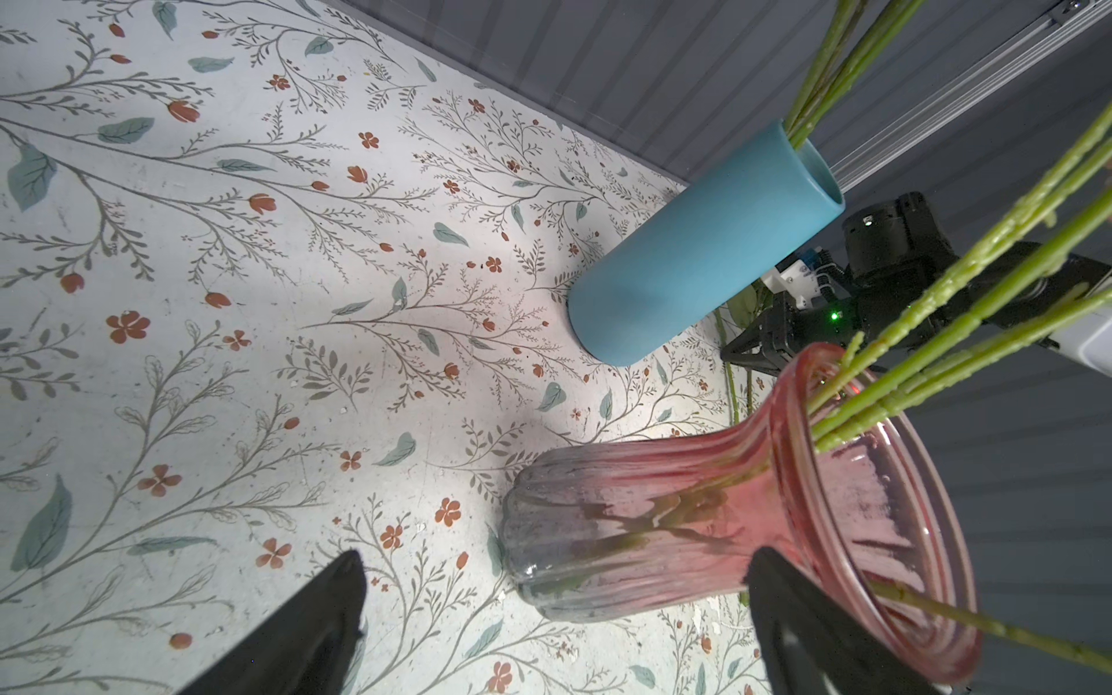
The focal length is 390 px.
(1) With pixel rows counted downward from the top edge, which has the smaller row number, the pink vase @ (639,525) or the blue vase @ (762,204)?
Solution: The blue vase
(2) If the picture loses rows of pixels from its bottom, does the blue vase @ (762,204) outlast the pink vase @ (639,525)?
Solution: Yes
